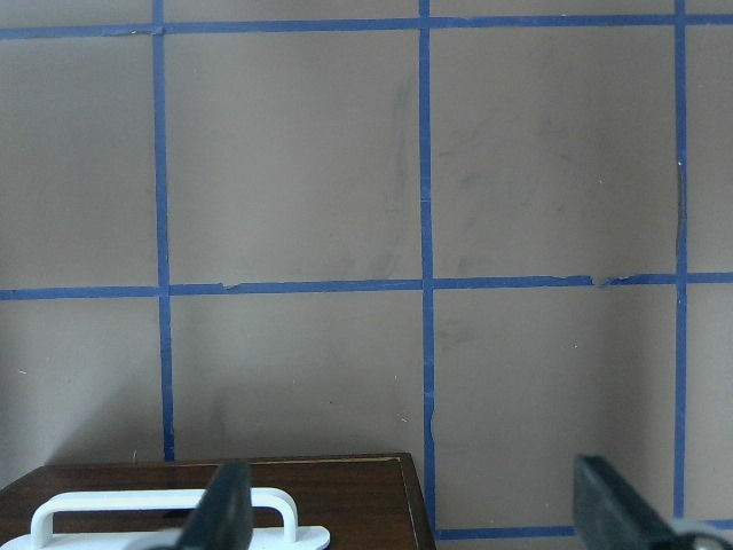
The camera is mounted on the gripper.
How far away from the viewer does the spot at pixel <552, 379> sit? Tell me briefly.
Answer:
The spot at pixel <552, 379> sits 0.498 metres from the camera.
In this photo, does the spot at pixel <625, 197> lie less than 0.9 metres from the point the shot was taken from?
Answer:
yes
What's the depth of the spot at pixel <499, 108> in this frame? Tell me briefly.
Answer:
The camera is separated from the spot at pixel <499, 108> by 0.488 metres.
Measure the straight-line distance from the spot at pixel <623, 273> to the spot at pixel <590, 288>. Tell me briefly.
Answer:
Between the spot at pixel <623, 273> and the spot at pixel <590, 288>, the distance is 0.034 metres.
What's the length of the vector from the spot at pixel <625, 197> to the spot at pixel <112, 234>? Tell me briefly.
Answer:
distance from the spot at pixel <625, 197> to the spot at pixel <112, 234> is roughly 0.476 metres
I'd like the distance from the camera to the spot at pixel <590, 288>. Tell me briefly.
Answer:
The camera sees the spot at pixel <590, 288> at a depth of 0.495 metres.
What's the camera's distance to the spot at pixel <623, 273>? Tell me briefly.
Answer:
The depth of the spot at pixel <623, 273> is 0.495 metres.
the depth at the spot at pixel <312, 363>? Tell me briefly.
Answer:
The camera is separated from the spot at pixel <312, 363> by 0.494 metres.
